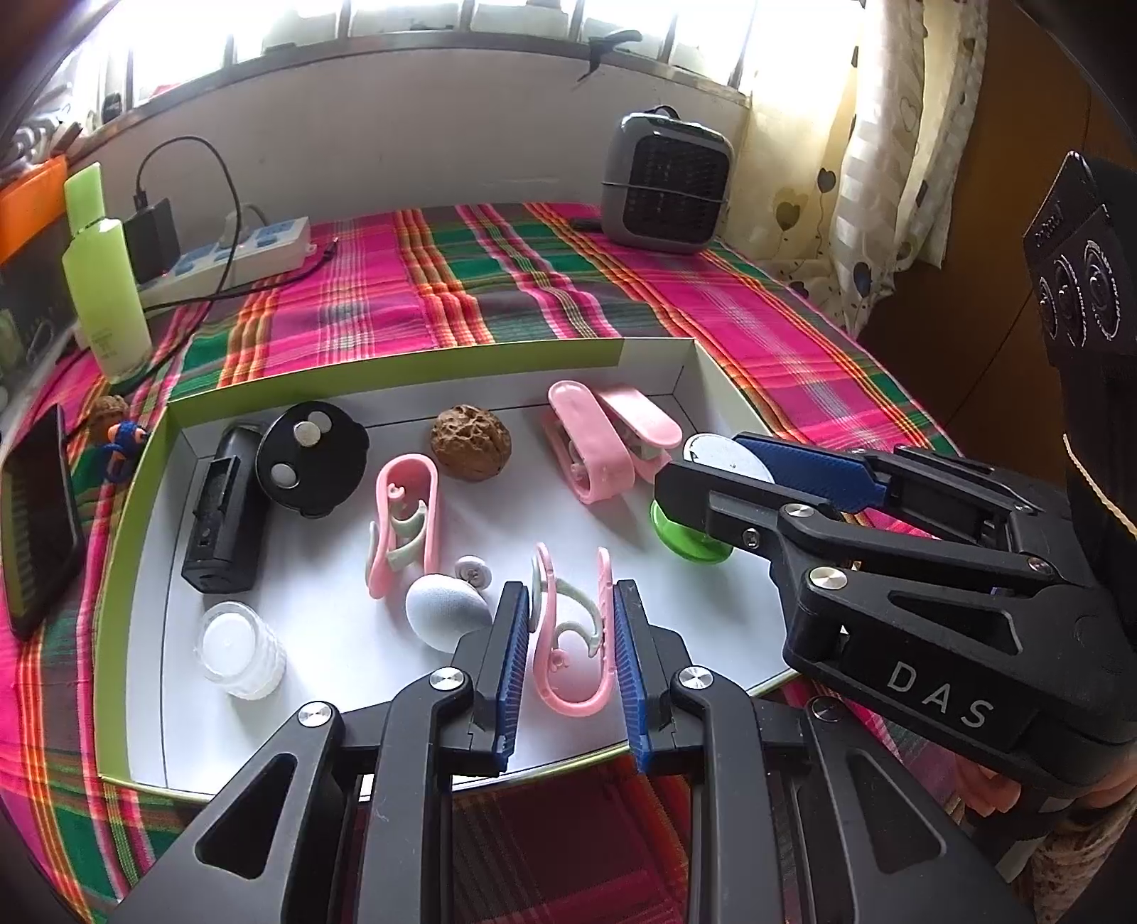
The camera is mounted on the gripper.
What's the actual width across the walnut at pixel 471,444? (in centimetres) Best guess: 3.0 centimetres.
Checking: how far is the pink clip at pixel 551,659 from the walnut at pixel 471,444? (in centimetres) The distance is about 7.8 centimetres.
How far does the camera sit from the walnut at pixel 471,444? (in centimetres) 14.9 centimetres from the camera.
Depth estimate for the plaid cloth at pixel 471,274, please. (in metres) Looks like 0.282 metres.
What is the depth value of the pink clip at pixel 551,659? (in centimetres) Looks like 10.7 centimetres.
